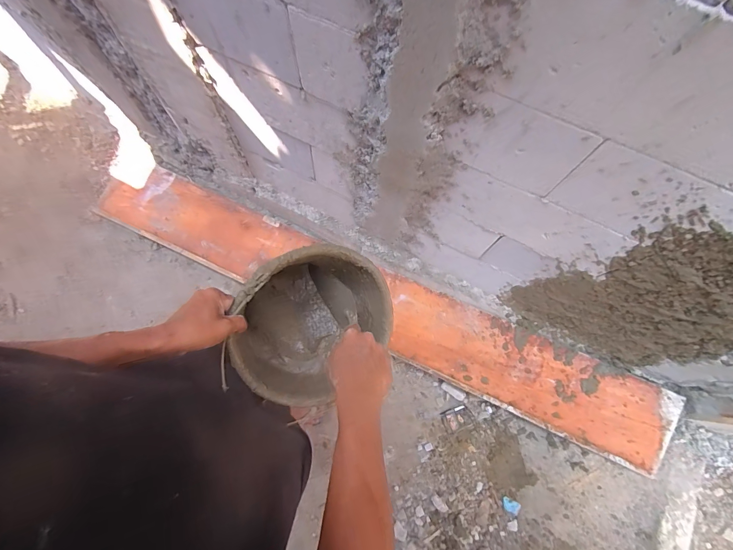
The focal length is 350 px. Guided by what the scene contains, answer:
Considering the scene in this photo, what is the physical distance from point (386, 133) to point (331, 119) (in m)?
0.160

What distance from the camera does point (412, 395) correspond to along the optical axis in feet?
4.623

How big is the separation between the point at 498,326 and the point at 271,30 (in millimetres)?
1160

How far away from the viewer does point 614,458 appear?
48.21 inches

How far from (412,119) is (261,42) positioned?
14.16 inches

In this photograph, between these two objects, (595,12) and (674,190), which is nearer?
(595,12)

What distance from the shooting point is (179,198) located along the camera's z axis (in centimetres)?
150.4

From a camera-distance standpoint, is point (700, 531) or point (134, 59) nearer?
point (134, 59)

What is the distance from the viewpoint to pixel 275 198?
1406 mm

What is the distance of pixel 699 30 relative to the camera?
15.52 inches

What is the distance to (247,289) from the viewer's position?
52.9 cm

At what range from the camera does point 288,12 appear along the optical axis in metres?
0.637

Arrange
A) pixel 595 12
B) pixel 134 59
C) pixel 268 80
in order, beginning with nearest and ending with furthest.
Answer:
pixel 595 12, pixel 268 80, pixel 134 59

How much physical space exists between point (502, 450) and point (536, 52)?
1.321m

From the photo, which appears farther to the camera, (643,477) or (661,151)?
(643,477)

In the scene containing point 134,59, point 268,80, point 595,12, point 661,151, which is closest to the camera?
point 595,12

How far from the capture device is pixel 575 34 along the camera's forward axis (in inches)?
17.88

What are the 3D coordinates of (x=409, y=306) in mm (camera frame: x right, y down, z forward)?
(172, 123, 1393)

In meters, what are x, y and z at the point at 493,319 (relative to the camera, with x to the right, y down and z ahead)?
(0.486, 0.171, 1.342)

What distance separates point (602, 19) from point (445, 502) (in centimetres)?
141.2

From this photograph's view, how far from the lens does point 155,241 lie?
1.457m

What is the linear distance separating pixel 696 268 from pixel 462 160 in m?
0.522

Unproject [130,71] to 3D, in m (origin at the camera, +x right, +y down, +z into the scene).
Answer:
(-0.725, -0.624, 1.078)
